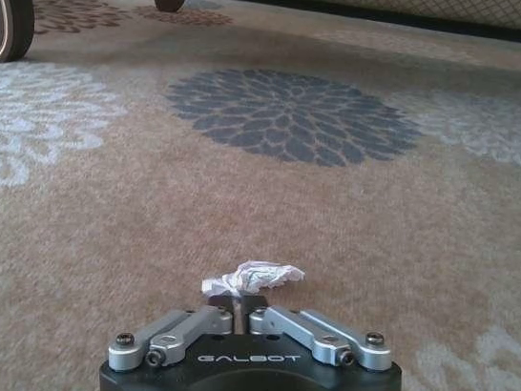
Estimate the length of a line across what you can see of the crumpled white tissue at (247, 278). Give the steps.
Physical size ≈ 6.7 cm
Endpoints: (201, 291), (291, 266)
Apparent size = √((291 − 201)² + (291 − 266)²) = 93 px
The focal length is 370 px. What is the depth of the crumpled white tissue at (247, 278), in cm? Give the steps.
Distance from the camera = focal length × physical size ÷ apparent size = 370 × 6.7 ÷ 93 = 26.7 cm
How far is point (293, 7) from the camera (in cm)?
149.4
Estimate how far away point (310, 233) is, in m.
0.323
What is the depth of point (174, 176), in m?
0.376
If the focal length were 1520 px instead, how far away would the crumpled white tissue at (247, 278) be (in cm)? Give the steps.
Distance from the camera = focal length × physical size ÷ apparent size = 1520 × 6.7 ÷ 93 = 109.5 cm
